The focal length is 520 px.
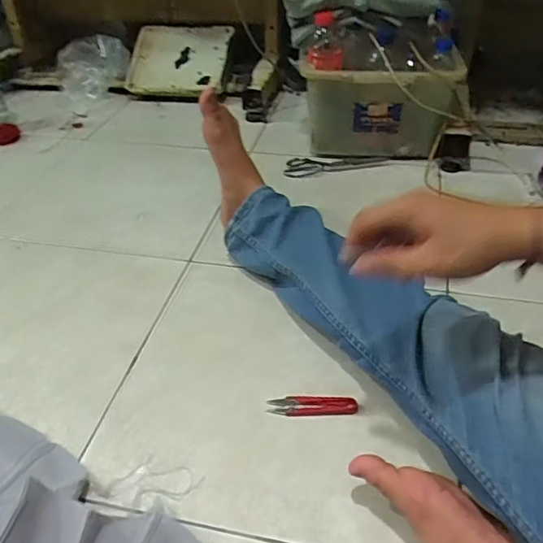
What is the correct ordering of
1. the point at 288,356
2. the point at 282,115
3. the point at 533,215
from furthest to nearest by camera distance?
the point at 282,115, the point at 288,356, the point at 533,215

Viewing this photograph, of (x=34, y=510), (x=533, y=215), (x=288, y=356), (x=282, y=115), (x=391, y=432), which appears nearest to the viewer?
(x=533, y=215)

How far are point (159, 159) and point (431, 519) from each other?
2.948 ft

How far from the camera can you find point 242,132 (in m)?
1.27

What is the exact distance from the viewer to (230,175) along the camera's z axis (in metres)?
0.82

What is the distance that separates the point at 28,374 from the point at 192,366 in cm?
21.4

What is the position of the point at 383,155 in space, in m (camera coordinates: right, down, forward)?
(0.233, -0.241, 1.081)

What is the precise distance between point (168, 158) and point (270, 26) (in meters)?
0.47

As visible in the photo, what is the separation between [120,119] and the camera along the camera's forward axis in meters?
1.29

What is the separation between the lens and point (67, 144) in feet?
3.92

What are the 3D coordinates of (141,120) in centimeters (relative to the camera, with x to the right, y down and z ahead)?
(-32.1, -37.3, 128.5)

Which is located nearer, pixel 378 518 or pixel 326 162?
pixel 378 518

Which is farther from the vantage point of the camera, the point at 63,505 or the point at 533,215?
the point at 63,505

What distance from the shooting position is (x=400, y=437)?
1.885 ft

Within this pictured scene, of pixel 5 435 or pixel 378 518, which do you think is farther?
pixel 5 435

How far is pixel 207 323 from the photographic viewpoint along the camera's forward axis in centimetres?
73.0

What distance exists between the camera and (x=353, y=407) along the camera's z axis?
1.993 feet

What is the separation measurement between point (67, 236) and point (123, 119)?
0.50m

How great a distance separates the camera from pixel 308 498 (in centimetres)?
53.0

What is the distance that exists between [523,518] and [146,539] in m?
0.33

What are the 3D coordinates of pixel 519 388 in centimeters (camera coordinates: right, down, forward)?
(21.8, 10.3, 45.5)

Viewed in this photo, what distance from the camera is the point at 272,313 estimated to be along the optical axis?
74.9 centimetres

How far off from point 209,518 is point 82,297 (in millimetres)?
414
